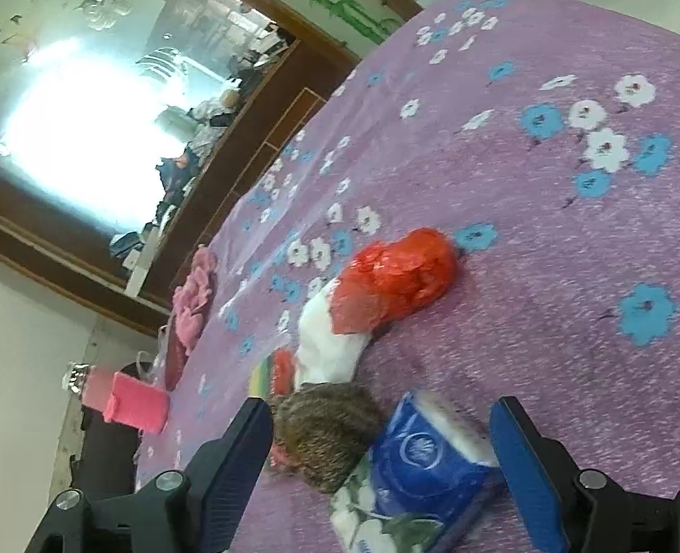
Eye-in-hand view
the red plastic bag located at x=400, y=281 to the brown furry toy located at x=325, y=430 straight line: 74 mm.
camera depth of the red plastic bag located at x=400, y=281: 172 mm.
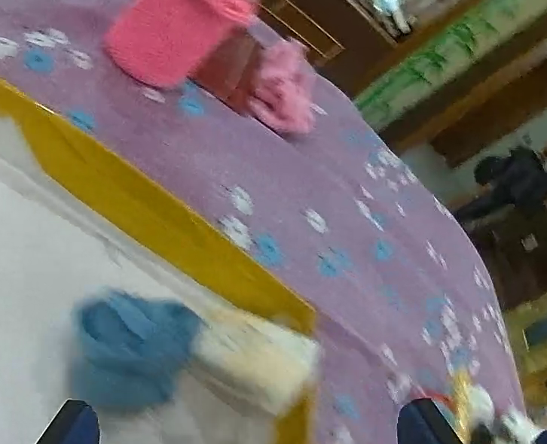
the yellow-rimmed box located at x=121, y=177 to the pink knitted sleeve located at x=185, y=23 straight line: 157 mm.
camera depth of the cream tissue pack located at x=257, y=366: 220 mm.
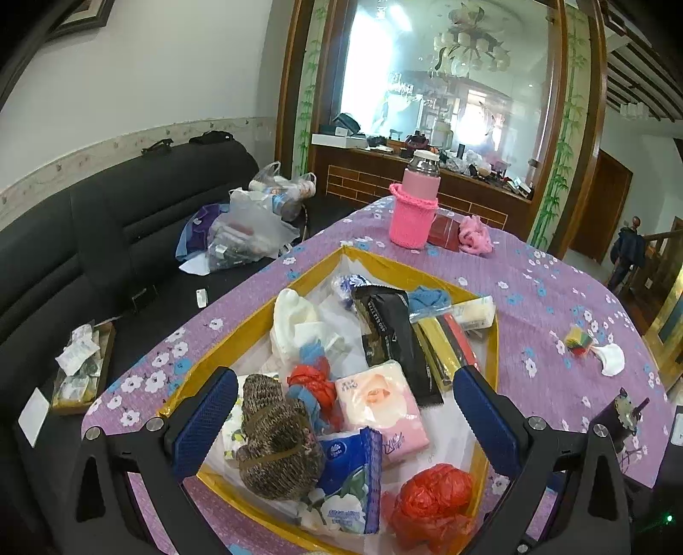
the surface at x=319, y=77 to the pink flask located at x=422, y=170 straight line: 1245 mm.
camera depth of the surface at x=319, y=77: 1124 mm.
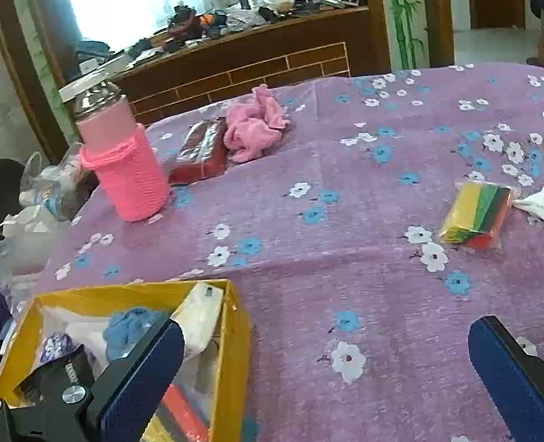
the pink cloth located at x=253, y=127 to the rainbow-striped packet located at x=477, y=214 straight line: 316 mm.
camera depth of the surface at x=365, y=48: 1060 mm.
